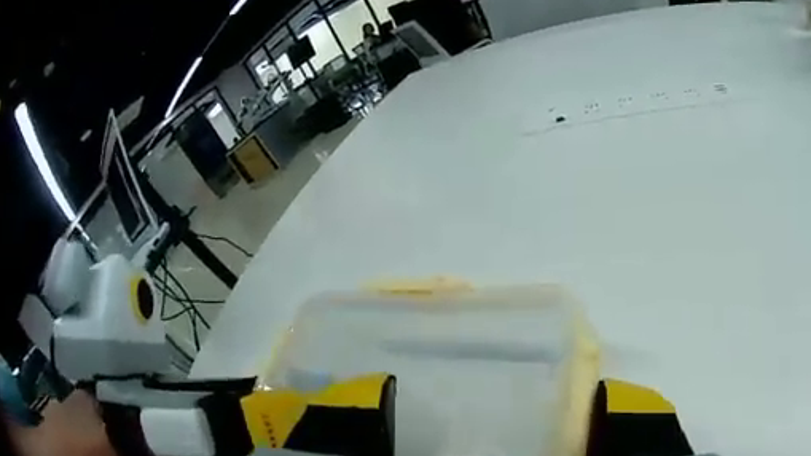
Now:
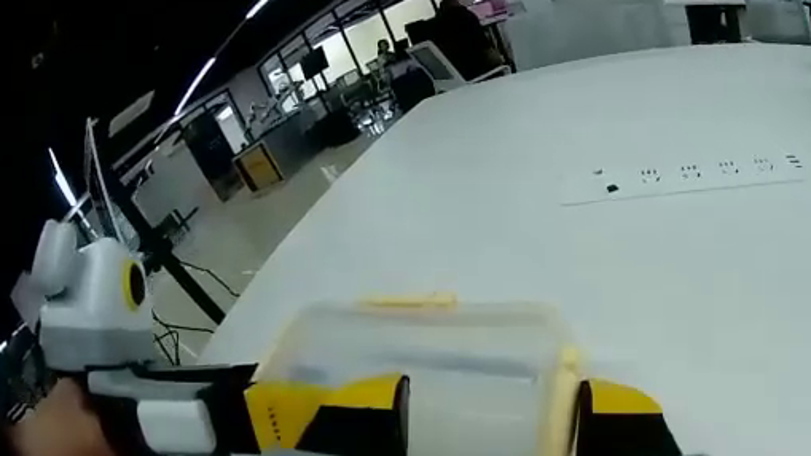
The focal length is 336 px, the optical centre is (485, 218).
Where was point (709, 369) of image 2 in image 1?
[626, 226]
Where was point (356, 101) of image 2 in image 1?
[344, 85]
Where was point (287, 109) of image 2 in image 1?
[277, 99]
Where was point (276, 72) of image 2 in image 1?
[263, 65]
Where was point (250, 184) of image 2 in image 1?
[246, 176]
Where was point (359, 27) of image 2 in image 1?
[342, 14]
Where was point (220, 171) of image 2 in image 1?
[215, 168]
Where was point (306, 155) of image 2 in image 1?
[300, 142]
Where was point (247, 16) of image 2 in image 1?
[231, 13]
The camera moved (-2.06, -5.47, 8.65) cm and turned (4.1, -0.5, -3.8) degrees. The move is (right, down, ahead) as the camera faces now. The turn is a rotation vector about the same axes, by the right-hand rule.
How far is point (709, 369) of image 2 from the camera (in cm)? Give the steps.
In image 1: (626, 226)
Lens distortion: too large to triangulate
Estimated depth ≈ 14.2 cm
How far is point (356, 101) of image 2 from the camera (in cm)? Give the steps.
In image 1: (344, 85)
Lens distortion: too large to triangulate
Estimated depth ≈ 462.5 cm
